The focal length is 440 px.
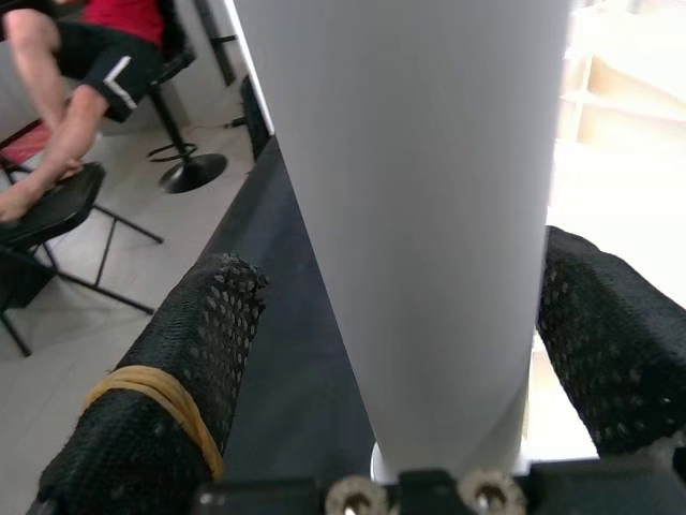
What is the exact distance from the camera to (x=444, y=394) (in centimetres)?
7.1

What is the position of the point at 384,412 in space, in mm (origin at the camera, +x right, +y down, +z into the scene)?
(7, 30, 80)

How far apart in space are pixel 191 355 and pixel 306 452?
0.177 meters

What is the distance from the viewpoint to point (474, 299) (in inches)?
2.38

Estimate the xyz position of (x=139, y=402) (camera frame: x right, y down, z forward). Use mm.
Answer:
(-28, 20, 57)

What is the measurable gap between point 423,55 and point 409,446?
6.9 cm

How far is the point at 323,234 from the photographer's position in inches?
2.40

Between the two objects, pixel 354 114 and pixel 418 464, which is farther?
pixel 418 464

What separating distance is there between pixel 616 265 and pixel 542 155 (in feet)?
0.098

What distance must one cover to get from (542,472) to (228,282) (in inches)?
2.36

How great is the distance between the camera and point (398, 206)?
5.6 centimetres

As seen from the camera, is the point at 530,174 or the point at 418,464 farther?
the point at 418,464

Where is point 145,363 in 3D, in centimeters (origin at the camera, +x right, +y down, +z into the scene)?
(-2.9, 1.6, 6.1)

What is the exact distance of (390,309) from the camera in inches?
2.46

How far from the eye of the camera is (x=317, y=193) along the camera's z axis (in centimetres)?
5.8

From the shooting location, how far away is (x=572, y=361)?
0.238 feet

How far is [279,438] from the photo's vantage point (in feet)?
0.744

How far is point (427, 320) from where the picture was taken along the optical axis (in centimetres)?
6.2

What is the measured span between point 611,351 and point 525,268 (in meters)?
0.019
